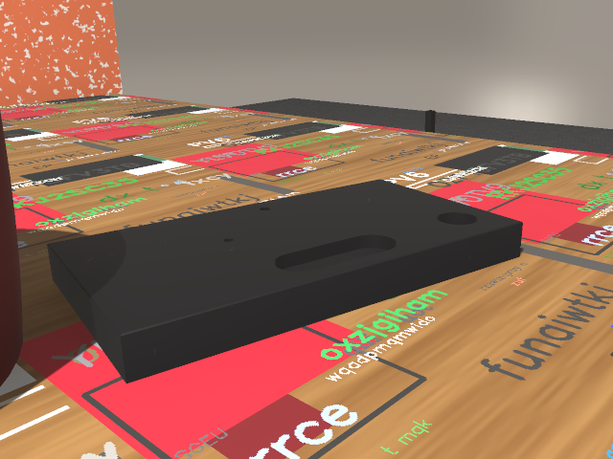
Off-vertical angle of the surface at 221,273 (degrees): 90
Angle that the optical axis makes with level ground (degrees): 19
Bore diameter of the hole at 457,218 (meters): 0.018
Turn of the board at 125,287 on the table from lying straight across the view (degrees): 33
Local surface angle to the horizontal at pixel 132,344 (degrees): 90
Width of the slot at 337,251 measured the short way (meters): 0.020
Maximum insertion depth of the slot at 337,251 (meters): 0.006
